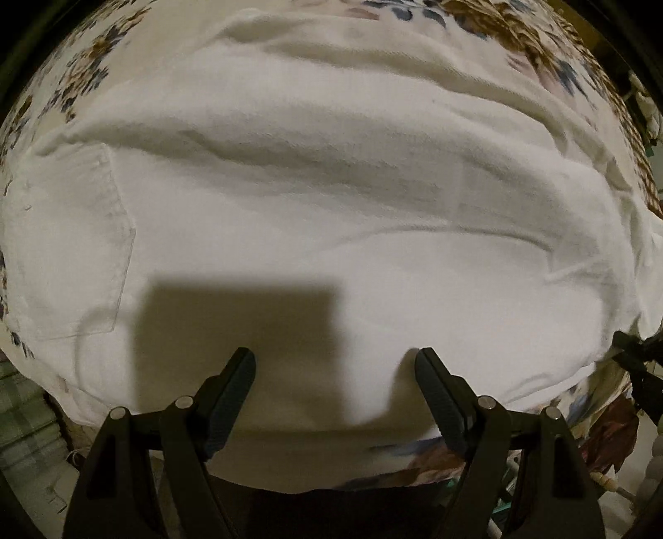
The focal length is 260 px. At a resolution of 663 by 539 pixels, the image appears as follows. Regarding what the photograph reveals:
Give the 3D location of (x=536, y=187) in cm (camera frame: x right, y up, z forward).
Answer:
(13.3, 6.2, 11.6)

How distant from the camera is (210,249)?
12.3cm

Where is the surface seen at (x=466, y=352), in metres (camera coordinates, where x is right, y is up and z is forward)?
(0.076, -0.039, 0.125)

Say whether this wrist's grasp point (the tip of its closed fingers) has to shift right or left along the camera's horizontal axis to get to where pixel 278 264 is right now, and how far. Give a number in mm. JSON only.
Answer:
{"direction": "left", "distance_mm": 26}

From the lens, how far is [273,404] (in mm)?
126

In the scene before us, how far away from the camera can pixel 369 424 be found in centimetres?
12.8

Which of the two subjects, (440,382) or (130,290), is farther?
(130,290)

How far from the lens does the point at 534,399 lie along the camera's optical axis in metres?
0.127

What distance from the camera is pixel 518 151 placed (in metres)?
0.114

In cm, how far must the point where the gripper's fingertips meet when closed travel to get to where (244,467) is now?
11.3

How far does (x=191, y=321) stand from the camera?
12.3 cm

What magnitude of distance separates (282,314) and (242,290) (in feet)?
0.078

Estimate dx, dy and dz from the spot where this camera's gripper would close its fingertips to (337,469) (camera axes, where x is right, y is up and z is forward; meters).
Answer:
(0.004, -0.088, 0.003)

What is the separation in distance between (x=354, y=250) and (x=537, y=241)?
0.396ft

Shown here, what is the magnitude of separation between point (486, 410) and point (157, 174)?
20.2 cm

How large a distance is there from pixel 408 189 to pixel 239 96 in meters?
0.112

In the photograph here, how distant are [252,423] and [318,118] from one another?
0.581ft

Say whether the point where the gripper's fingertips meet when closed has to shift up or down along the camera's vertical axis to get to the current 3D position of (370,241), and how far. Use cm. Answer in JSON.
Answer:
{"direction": "up", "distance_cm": 5.5}

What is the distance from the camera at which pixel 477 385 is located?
0.126 metres

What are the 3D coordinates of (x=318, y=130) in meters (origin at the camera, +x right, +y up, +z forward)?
(-0.007, 0.082, 0.118)

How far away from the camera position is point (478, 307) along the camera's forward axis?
0.123 metres

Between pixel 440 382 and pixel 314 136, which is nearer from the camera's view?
pixel 440 382

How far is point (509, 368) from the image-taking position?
4.92 inches

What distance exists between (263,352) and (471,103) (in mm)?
197

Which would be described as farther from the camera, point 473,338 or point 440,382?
point 473,338
